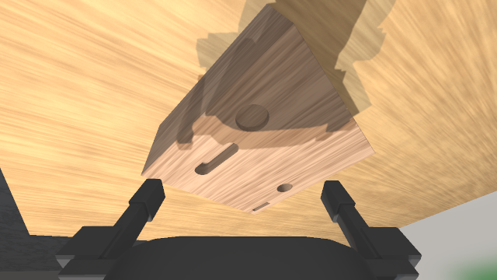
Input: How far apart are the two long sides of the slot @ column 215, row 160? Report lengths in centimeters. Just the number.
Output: 1.4
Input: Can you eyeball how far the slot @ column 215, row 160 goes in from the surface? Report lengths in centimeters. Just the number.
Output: 1.4
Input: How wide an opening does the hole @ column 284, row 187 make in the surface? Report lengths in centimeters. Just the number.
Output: 1.9
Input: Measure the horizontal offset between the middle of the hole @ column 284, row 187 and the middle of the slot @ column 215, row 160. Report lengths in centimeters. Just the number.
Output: 9.6
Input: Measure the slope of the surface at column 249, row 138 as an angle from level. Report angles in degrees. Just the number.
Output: 0
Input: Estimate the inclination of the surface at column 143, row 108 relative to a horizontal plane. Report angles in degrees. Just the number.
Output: 0
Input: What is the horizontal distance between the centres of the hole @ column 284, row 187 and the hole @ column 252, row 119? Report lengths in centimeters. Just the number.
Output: 11.3
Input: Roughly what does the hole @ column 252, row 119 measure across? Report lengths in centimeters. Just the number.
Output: 2.6
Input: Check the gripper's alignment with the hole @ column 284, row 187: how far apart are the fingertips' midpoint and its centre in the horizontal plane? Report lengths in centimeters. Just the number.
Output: 10.0
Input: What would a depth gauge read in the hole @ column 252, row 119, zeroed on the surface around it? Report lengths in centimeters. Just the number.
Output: 0.6
